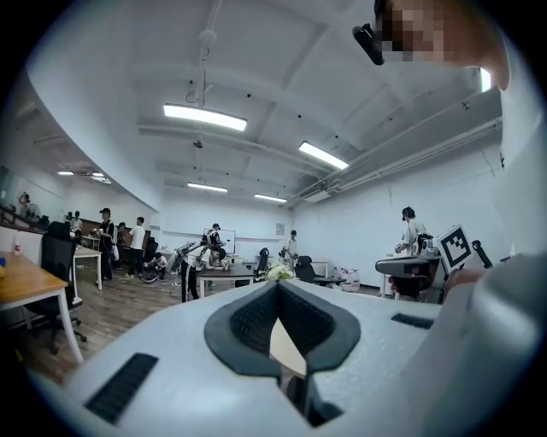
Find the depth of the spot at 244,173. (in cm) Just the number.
407
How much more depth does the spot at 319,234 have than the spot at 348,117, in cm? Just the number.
253
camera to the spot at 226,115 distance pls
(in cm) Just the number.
144
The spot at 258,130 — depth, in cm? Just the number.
261
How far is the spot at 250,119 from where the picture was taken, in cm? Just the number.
234
